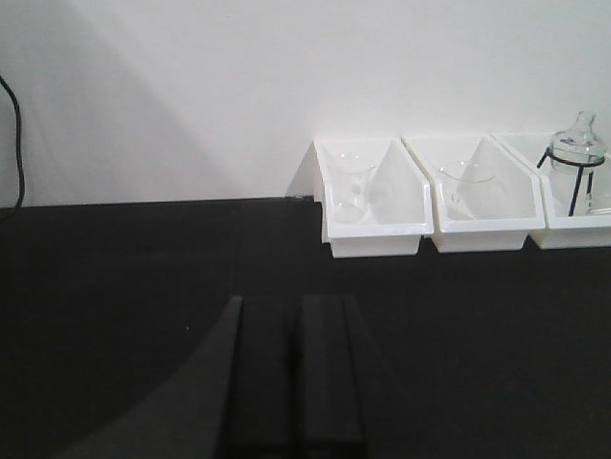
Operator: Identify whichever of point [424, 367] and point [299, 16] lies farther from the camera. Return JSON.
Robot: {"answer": "point [299, 16]"}
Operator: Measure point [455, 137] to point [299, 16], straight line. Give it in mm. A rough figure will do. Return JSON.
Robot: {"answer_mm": 347}
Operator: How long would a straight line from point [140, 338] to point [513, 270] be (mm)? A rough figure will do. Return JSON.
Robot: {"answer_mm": 517}
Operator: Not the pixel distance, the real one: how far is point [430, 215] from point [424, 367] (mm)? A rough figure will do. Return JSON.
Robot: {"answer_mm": 227}
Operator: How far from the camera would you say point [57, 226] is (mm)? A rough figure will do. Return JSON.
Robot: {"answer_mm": 801}
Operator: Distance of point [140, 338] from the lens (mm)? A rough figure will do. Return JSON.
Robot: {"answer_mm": 582}
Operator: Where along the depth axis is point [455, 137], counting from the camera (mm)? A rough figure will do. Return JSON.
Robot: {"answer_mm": 856}
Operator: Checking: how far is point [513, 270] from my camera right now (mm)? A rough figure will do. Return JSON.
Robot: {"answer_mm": 699}
